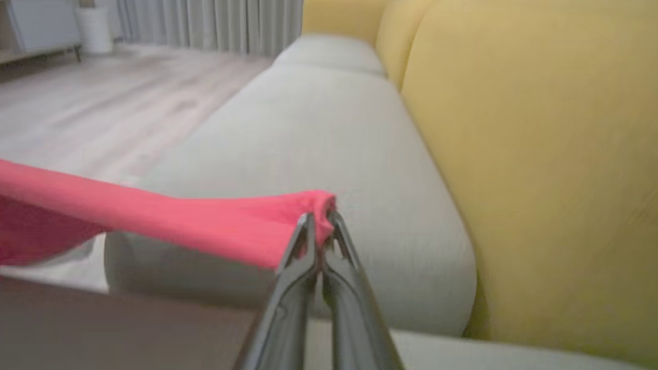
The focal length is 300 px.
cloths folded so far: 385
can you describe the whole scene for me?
a metal gripper is holding the end of a pinkish-red cloth in front of a sofa with pale grey seats and yellow back cushions. behind it there's a light wood-look floor, grey curtains and part of a low cabinet. the picture is a bit blurry.
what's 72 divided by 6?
it's 12
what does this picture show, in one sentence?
a gripper pinching a pinkish-red piece of fabric next to a grey and yellow sofa.
Give the depth of point (99, 309) relative to the camera. [m]
0.253
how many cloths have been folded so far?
385 cloths
